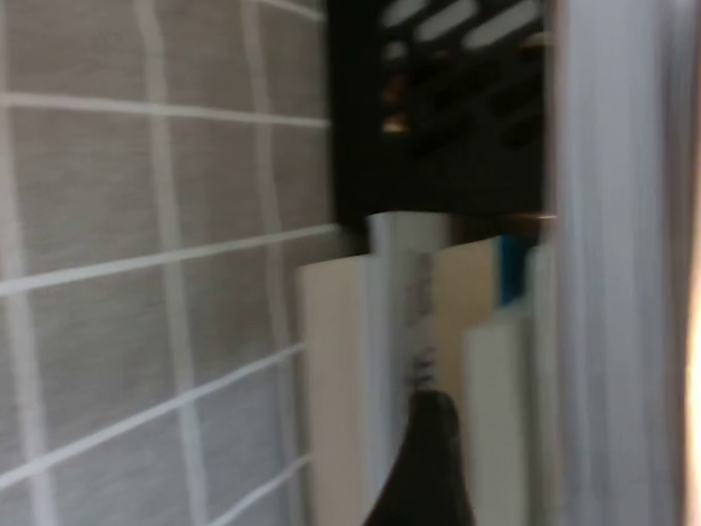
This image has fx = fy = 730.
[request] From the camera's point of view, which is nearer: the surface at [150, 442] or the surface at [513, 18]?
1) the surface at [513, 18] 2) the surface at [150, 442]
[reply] 2
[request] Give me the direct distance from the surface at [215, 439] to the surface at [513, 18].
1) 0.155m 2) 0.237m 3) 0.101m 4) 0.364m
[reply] 1
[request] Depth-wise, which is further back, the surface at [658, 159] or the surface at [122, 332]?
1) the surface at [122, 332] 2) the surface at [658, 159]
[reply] 1
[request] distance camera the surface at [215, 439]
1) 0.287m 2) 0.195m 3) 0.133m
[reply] 2
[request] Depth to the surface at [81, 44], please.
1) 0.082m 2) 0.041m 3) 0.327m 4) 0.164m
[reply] 4
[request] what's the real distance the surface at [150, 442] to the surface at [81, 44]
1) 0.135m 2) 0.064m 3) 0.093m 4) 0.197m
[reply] 3
